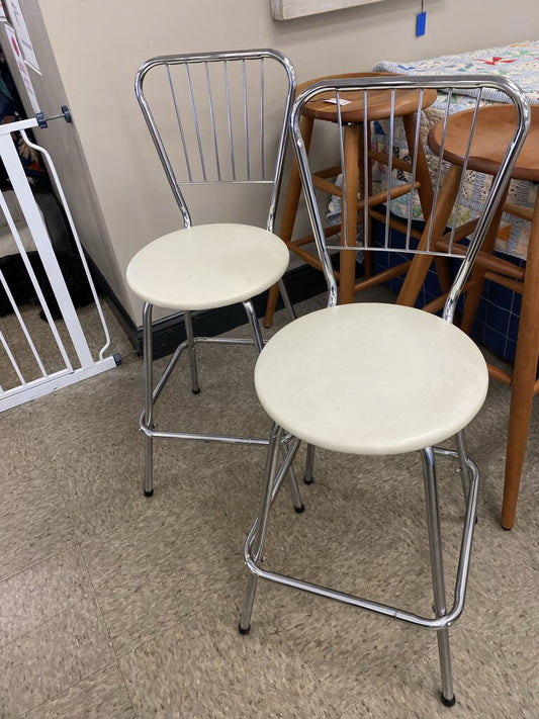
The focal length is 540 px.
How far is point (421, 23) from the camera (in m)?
1.899
